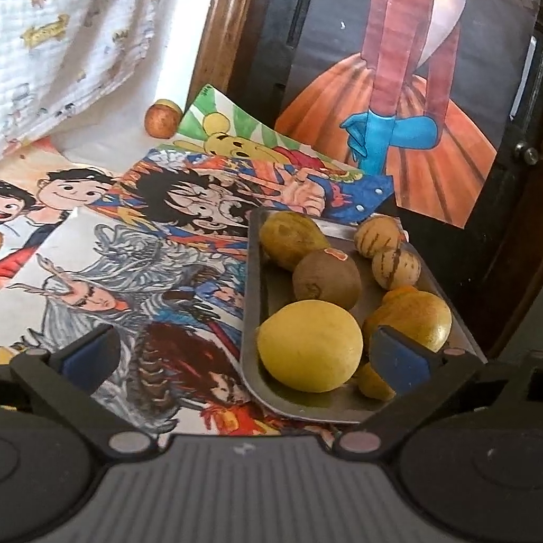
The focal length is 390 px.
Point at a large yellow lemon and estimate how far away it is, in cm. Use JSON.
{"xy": [310, 342], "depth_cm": 20.9}
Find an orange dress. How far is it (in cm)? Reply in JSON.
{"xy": [440, 182], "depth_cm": 95.7}
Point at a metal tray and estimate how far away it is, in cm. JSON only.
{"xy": [348, 411], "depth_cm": 20.1}
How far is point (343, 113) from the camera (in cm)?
92.8
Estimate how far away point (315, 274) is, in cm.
28.8
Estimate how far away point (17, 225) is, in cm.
30.4
